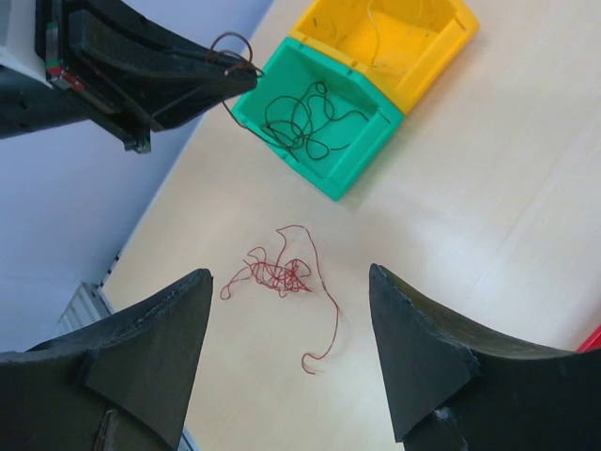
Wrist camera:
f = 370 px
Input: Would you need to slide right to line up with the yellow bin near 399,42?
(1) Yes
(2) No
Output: 1
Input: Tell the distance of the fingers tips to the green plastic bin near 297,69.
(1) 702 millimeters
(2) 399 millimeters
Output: 2
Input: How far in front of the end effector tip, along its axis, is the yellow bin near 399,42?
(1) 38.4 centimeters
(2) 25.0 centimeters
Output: 1
